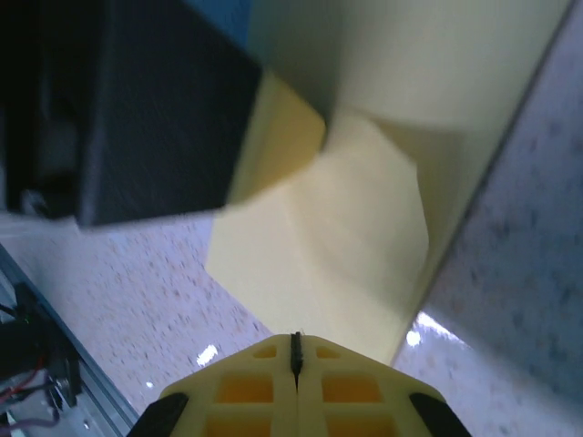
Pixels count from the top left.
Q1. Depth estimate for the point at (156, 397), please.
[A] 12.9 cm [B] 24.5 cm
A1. B

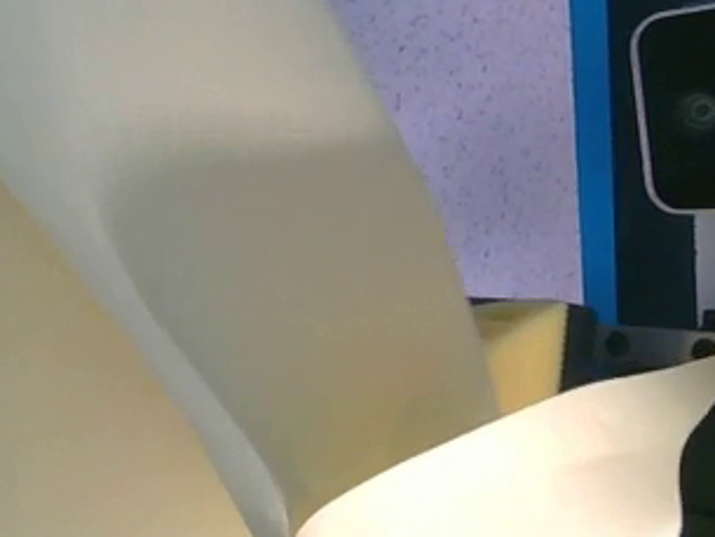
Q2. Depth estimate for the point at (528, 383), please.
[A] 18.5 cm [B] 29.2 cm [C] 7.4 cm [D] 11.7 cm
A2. A

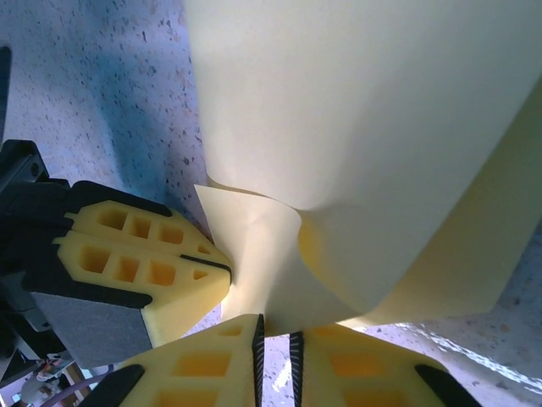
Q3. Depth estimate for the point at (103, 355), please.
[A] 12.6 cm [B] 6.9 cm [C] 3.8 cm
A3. A

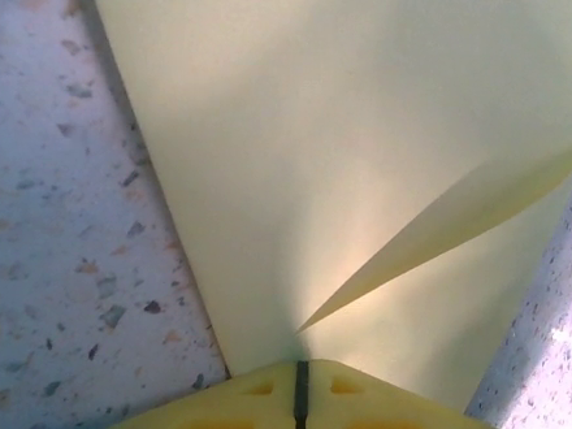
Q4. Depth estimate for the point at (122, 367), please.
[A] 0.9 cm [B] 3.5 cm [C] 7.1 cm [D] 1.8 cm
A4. C

